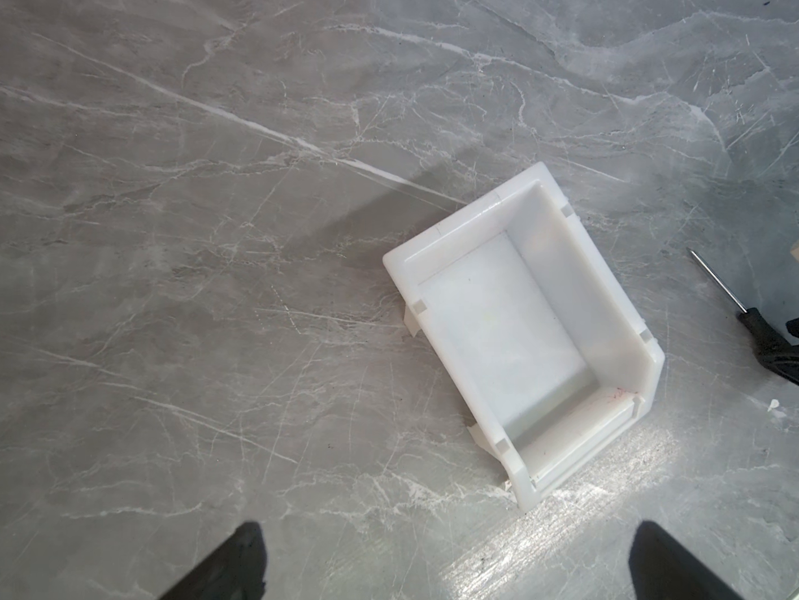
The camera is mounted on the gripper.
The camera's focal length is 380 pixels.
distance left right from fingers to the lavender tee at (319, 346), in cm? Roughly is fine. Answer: not found
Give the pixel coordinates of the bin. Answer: (598, 276)
